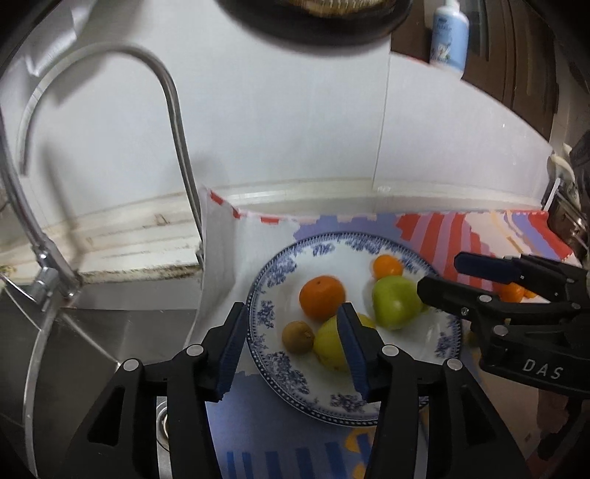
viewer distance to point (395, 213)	0.327 m.
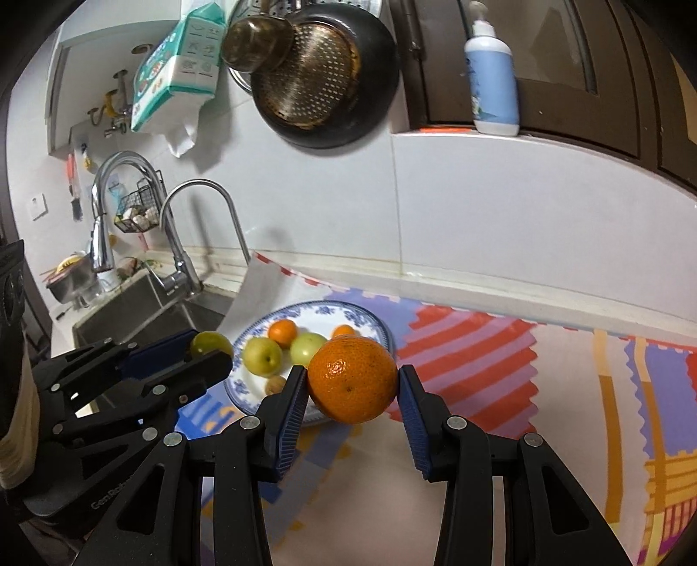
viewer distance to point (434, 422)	0.077 m.
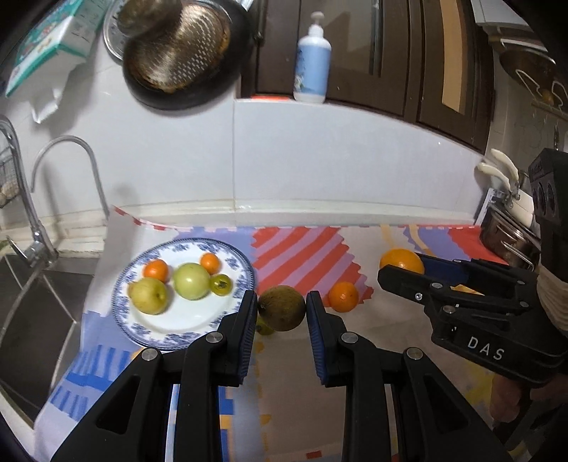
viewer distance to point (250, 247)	0.384 m.
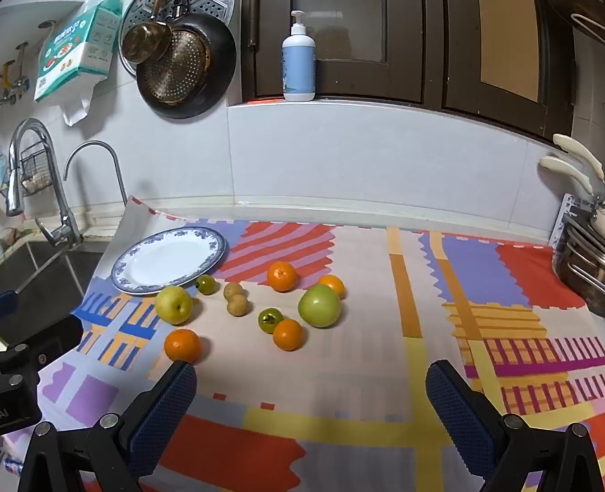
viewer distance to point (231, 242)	0.514 m.
